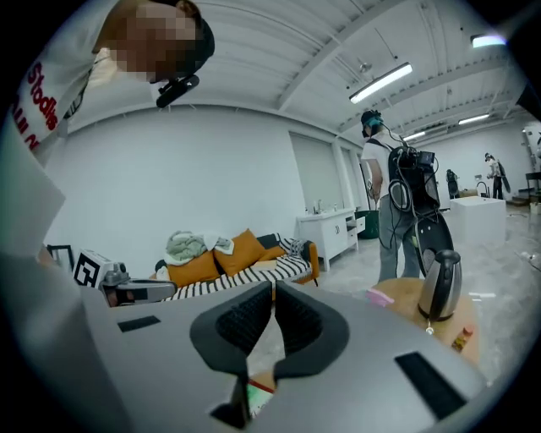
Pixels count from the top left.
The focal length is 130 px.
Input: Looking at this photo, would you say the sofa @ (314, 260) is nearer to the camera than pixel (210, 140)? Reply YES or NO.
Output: YES
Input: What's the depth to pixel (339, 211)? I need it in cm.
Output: About 200.1 cm from the camera.
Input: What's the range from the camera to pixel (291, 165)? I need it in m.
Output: Roughly 2.233 m from the viewpoint.
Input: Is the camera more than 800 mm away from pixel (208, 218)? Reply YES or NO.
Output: YES
